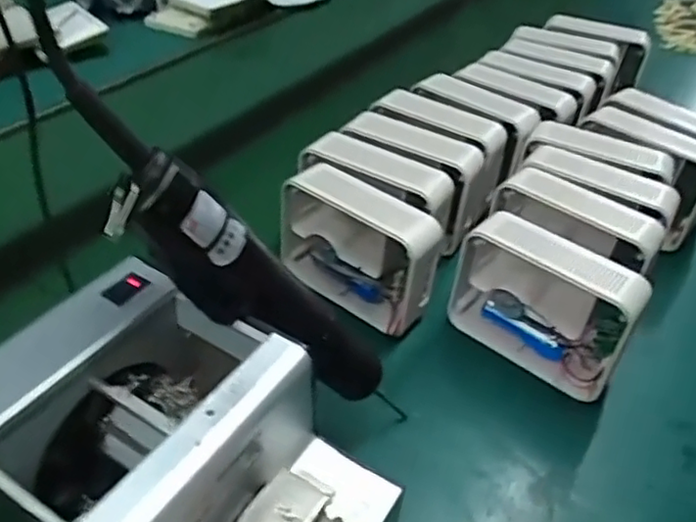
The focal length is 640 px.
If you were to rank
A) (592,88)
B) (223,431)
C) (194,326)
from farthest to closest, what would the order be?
1. (592,88)
2. (194,326)
3. (223,431)

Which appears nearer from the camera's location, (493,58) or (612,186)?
(612,186)

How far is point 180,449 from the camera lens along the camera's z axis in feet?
0.859

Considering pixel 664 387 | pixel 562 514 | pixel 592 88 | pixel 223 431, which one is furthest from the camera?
pixel 592 88

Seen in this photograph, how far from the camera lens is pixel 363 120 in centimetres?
56.4

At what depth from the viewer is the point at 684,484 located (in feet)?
1.378

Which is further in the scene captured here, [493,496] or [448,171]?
[448,171]

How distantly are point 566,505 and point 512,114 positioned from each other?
1.120 ft

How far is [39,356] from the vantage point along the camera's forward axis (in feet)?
0.959

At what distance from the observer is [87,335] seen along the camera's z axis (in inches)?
11.98

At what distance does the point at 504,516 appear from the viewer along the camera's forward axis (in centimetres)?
40.1

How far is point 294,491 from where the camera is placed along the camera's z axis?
0.967 feet

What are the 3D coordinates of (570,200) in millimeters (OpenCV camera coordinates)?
(169, -46, 487)

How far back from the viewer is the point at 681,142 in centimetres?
56.8

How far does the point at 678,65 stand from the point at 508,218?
0.782 meters

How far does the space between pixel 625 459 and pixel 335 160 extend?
0.988ft

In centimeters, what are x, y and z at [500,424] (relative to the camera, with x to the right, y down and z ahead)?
(10.7, 11.5, 45.4)

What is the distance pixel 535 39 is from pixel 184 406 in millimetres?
578

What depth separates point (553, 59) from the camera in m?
0.682

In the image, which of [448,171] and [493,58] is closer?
[448,171]

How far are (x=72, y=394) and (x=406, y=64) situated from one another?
85.0cm

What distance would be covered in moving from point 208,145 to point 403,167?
385 mm

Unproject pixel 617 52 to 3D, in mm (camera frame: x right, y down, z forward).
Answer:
(310, -240, 734)
